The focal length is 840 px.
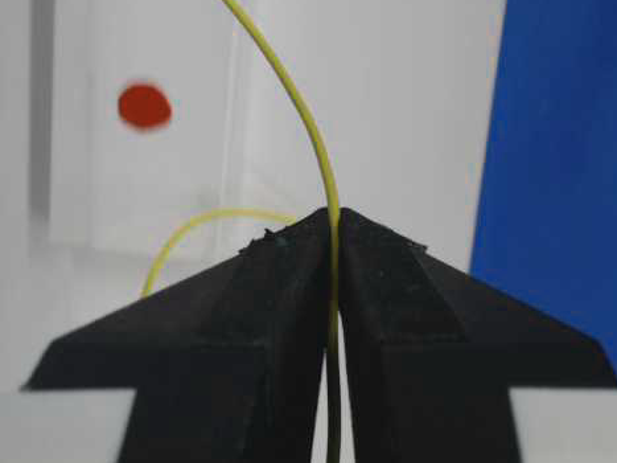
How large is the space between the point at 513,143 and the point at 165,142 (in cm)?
12.2

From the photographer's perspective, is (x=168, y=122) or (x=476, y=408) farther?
(x=168, y=122)

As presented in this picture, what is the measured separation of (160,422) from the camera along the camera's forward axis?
0.218ft

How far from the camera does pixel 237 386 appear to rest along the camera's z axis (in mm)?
70

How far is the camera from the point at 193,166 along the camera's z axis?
274 millimetres

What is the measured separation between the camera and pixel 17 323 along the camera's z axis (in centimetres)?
31.0

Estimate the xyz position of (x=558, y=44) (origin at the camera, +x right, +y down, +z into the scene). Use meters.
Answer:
(0.086, -0.065, 0.287)

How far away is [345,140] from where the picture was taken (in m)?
0.29

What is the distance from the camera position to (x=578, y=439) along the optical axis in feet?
0.21

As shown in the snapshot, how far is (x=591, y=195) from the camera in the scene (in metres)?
0.30

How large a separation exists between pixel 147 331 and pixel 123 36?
0.20m

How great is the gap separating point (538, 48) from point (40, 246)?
0.19 meters

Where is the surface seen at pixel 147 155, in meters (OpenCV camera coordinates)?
(-0.052, -0.025, 0.273)

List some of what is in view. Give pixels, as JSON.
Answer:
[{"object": "solder", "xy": [291, 106]}]

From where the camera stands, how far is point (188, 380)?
0.07 meters

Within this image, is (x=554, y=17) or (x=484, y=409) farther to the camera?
(x=554, y=17)

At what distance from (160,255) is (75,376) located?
0.21m

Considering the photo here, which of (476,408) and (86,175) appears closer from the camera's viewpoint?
(476,408)
